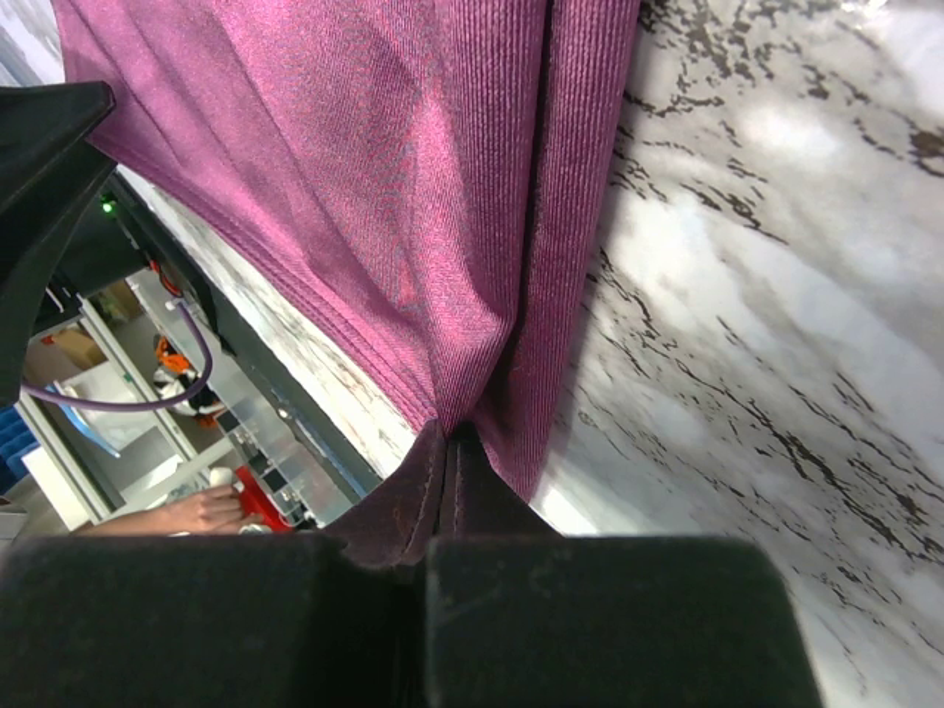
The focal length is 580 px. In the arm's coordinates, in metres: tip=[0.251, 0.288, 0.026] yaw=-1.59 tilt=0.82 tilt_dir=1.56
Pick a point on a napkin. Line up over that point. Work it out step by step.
Napkin: pixel (384, 148)
Where the gripper would land: (484, 408)
Gap right in the image ≈ -0.024 m
Gap up in the image ≈ 0.067 m
Image right, in the arm's axes = (cos(yaw), sin(yaw)) = (cos(-1.59), sin(-1.59)) = (-0.019, -1.000)
Image up, in the arm's axes = (-sin(yaw), cos(yaw)) = (1.000, -0.019)
Move = gap right · image right + gap up · image up = -0.024 · (-0.019, -1.000) + 0.067 · (1.000, -0.019) = (0.067, 0.023) m
New position = tip + move = (0.251, 0.288) + (0.067, 0.023) = (0.318, 0.311) m
Length of the move = √(0.067² + 0.023²) = 0.071 m
Lined up already (within 0.02 m)? 0.071 ≥ 0.02, so no
